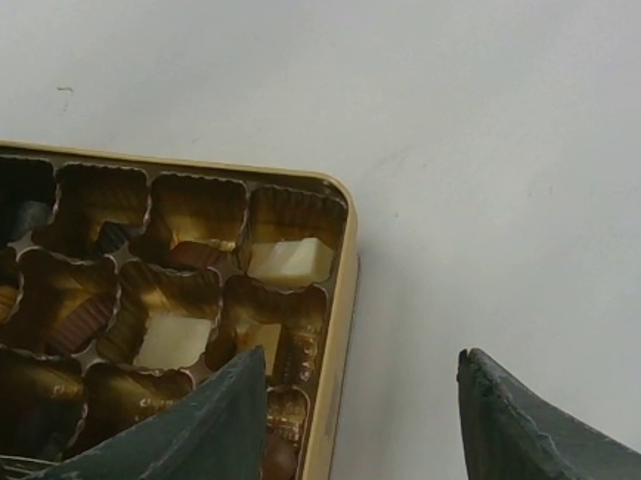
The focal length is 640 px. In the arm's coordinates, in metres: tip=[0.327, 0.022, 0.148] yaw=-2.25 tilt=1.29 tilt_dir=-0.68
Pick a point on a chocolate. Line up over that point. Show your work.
Chocolate: pixel (276, 471)
Where the gripper would land: (364, 454)
Offset right in the image ≈ -0.035 m
Offset up in the image ≈ -0.011 m
Image right, in the arm's axes = (cos(yaw), sin(yaw)) = (cos(-2.25), sin(-2.25)) = (-0.628, -0.778)
Image up, in the arm's axes = (-sin(yaw), cos(yaw)) = (0.778, -0.628)
Move = offset right × image right + offset up × image up = -0.035 × (-0.628, -0.778) + (-0.011) × (0.778, -0.628) = (0.013, 0.034) m
New position = tip + move = (0.327, 0.022) + (0.013, 0.034) = (0.340, 0.056) m
Length of the move = √(0.013² + 0.034²) = 0.036 m
Lined up before moving (within 0.02 m)? 0.036 ≥ 0.02, so no
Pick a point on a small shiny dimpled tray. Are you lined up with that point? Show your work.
Small shiny dimpled tray: pixel (102, 268)
Where the gripper would land: (364, 454)
Offset right in the image ≈ -0.107 m
Offset up in the image ≈ 0.068 m
Image right, in the arm's axes = (cos(yaw), sin(yaw)) = (cos(-2.25), sin(-2.25)) = (-0.628, -0.778)
Image up, in the arm's axes = (-sin(yaw), cos(yaw)) = (0.778, -0.628)
Move = offset right × image right + offset up × image up = -0.107 × (-0.628, -0.778) + 0.068 × (0.778, -0.628) = (0.120, 0.041) m
New position = tip + move = (0.327, 0.022) + (0.120, 0.041) = (0.447, 0.063) m
Length of the move = √(0.120² + 0.041²) = 0.127 m
Lined up (within 0.02 m)? 0.127 ≥ 0.02, so no
